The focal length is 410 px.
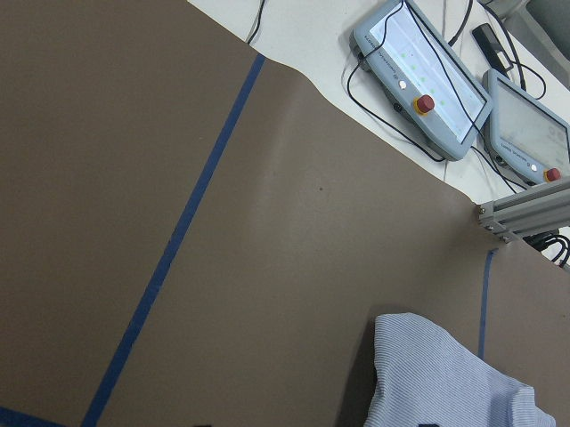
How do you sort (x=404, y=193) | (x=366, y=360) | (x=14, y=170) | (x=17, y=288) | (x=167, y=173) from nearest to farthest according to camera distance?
(x=17, y=288) < (x=14, y=170) < (x=167, y=173) < (x=366, y=360) < (x=404, y=193)

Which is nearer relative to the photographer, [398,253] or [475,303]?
[398,253]

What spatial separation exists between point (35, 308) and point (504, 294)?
55.5cm

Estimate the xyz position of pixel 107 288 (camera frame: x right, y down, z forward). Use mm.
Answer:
(-138, 56, 320)

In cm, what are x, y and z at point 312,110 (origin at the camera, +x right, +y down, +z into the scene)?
(3.1, -12.3, 48.3)

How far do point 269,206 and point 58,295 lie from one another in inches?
7.88

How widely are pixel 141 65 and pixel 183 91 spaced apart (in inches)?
1.71

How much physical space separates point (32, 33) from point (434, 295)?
1.606ft

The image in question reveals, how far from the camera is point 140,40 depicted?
39.6 cm

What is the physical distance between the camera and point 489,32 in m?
0.969

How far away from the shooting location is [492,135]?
2.704ft

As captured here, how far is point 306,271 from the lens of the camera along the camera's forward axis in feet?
1.368

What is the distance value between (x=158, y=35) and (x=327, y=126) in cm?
20.5

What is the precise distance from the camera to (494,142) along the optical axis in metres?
0.819

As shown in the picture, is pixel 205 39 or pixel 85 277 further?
pixel 205 39

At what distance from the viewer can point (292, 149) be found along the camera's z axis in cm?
45.2

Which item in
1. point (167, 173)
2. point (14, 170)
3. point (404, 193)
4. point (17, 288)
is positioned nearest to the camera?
point (17, 288)

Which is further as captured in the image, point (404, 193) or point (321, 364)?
point (404, 193)

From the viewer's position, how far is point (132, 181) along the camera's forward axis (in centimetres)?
35.4

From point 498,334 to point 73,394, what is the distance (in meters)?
0.495

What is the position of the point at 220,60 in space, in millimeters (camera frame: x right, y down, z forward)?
(-69, -164, 437)

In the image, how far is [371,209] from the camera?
488mm

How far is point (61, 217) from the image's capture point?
31.8cm
